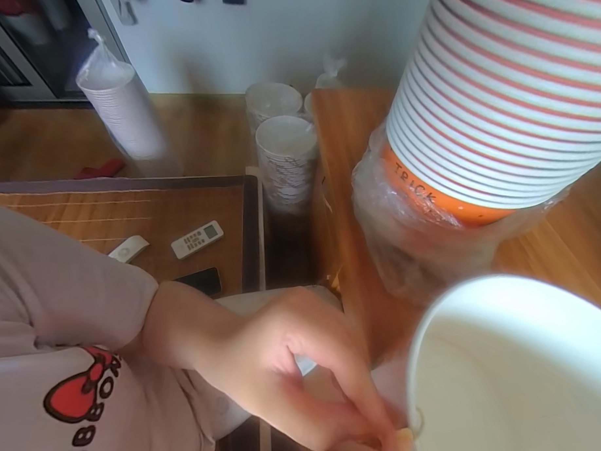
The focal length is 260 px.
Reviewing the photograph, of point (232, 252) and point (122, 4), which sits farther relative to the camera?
point (122, 4)

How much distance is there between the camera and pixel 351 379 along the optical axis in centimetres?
13.4

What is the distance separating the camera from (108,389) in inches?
9.37

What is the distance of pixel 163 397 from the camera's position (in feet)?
1.08

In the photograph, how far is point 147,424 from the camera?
29.2 centimetres

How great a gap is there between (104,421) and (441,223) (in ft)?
1.16

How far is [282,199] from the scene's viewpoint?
0.81 m

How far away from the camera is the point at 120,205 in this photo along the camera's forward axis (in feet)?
2.42

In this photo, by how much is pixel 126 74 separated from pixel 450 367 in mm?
1121

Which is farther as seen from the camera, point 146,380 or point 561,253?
point 561,253

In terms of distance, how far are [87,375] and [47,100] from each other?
7.154ft

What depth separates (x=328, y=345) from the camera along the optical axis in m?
0.14

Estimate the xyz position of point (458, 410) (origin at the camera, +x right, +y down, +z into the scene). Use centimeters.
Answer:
(15.5, 18.1, 25.0)

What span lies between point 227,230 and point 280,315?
583 millimetres

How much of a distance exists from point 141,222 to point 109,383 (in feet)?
1.90

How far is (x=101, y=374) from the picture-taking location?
0.23 metres

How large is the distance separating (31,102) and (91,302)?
7.283ft

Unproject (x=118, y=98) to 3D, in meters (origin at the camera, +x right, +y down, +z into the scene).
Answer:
(-0.612, -0.426, 0.858)

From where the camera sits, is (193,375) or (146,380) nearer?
(146,380)

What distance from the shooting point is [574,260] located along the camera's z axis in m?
0.34

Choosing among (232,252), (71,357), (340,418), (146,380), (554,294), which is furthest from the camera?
(232,252)

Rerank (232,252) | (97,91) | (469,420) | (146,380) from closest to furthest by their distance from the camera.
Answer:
1. (469,420)
2. (146,380)
3. (232,252)
4. (97,91)

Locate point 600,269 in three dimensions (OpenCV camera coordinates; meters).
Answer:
(0.389, 0.057, 0.331)
